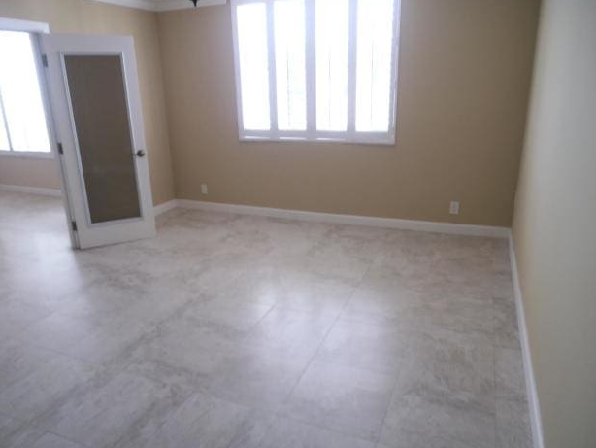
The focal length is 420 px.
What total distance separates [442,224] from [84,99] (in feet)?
12.5

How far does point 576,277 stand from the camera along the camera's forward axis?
4.98 feet

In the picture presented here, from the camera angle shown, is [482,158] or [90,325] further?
[482,158]

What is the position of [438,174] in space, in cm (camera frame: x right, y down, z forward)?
(144, -51, 433)

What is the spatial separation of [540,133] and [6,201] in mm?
6674

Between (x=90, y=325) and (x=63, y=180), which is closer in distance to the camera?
(x=90, y=325)

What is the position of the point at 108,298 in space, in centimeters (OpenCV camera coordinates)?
(-146, 58, 323)

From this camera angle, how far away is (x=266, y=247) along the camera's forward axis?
424cm

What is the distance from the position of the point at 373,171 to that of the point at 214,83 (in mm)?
2185

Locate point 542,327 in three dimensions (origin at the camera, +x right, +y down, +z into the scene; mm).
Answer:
(1161, 489, 2016)

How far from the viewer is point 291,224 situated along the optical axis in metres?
4.95

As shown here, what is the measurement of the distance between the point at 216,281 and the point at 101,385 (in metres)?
1.36

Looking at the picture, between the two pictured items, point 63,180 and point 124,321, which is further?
point 63,180

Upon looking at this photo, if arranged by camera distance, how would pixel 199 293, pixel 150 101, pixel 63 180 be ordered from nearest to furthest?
pixel 199 293, pixel 63 180, pixel 150 101

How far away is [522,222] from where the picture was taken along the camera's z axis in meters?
3.26

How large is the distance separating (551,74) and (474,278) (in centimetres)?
160

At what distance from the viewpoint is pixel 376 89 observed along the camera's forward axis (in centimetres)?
429

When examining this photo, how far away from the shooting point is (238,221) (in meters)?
5.11

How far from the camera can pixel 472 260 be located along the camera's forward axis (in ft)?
12.4

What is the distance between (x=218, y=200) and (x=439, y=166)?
276 centimetres

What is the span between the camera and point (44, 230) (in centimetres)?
483

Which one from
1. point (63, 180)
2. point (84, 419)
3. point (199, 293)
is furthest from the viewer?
point (63, 180)

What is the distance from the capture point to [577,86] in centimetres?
187
